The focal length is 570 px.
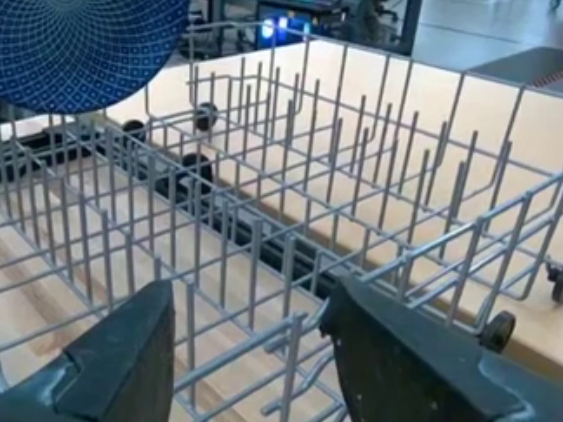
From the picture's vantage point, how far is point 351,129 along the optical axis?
34.29 inches

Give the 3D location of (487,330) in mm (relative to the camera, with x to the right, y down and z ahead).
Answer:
(161, 96, 474)

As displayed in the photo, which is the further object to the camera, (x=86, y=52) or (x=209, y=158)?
(x=209, y=158)

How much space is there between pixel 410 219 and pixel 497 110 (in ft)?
1.54

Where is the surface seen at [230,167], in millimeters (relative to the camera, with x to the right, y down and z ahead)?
(-68, -56, 725)

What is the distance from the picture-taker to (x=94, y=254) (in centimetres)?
53.0

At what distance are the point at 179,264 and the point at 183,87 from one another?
1.840 ft

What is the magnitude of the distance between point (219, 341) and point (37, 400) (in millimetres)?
402

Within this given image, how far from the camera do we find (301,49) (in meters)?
1.35

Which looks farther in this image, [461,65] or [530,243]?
[461,65]

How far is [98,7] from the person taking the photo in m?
0.47

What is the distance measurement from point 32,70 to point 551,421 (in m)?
0.50

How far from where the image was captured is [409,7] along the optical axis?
11.918ft

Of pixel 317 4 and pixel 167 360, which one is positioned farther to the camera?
pixel 317 4

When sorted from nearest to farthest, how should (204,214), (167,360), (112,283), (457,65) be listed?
(167,360) → (112,283) → (204,214) → (457,65)

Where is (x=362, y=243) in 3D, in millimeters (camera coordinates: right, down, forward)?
(80, 34, 595)

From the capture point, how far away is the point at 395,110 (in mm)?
975

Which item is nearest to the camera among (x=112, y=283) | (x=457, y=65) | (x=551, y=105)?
(x=112, y=283)

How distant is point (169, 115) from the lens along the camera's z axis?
85.1 cm

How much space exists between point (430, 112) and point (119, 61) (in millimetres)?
615

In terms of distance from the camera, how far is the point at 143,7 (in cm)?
49.2

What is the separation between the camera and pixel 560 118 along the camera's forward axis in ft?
3.29

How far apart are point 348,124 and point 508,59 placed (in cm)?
399.6
